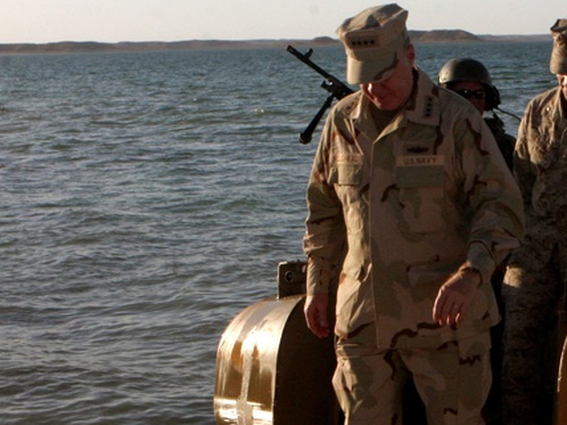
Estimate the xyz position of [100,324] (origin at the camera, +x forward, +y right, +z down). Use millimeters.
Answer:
(11782, -1346, 828)

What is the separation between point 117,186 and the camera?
23.0m

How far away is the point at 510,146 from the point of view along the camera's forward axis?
6.04 meters

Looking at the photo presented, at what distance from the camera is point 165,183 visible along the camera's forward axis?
2311cm

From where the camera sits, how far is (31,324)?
1185 cm

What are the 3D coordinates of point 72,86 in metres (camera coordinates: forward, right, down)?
(78.60, -10.27, -6.11)

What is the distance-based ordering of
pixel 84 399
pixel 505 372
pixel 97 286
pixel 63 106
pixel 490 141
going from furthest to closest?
pixel 63 106
pixel 97 286
pixel 84 399
pixel 505 372
pixel 490 141

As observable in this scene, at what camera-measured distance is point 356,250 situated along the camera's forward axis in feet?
14.5

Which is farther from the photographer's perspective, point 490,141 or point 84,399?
point 84,399

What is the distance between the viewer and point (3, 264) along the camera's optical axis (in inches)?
592

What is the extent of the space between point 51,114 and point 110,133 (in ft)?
35.2

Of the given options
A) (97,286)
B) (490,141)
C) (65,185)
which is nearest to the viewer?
(490,141)

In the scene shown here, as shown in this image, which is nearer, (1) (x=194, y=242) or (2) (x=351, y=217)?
(2) (x=351, y=217)

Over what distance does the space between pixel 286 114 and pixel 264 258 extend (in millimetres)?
26010

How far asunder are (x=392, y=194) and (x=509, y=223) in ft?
1.09

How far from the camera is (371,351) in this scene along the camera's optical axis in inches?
172

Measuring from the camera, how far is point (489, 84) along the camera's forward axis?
5.84m

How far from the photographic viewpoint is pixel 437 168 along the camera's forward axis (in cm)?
428

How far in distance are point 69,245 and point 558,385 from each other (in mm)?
12160

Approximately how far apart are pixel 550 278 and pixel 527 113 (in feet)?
1.81

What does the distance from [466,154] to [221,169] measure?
69.0 feet

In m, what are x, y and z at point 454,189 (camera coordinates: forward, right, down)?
(4.35, 0.47, -0.06)
